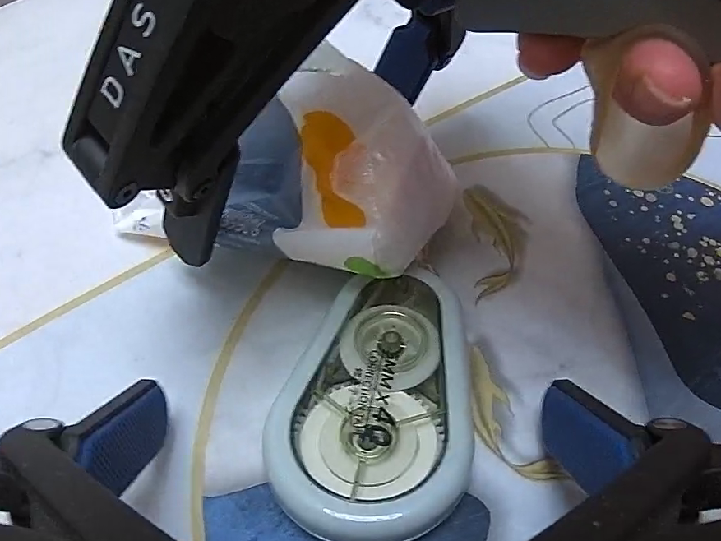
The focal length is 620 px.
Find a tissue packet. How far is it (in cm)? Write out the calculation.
Location: (340, 179)
Endpoints: (281, 255), (406, 101)
Size in pixels = √((406 - 281)² + (255 - 101)²) = 198 px
Actual size ≈ 5.3 cm
Depth = focal length × actual size / size in pixels = 620 × 5.3 / 198 = 16.6 cm
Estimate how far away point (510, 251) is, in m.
0.20
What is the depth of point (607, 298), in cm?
18.6
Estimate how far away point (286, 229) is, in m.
0.16
